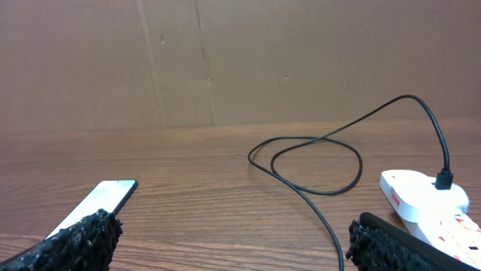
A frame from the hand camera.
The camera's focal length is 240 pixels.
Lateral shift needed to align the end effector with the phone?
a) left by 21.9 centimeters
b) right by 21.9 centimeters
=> a
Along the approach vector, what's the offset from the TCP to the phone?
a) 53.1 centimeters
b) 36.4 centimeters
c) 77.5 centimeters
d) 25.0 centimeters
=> d
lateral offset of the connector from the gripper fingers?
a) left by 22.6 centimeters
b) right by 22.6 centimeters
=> b
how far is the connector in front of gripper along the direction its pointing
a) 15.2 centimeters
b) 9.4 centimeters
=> a
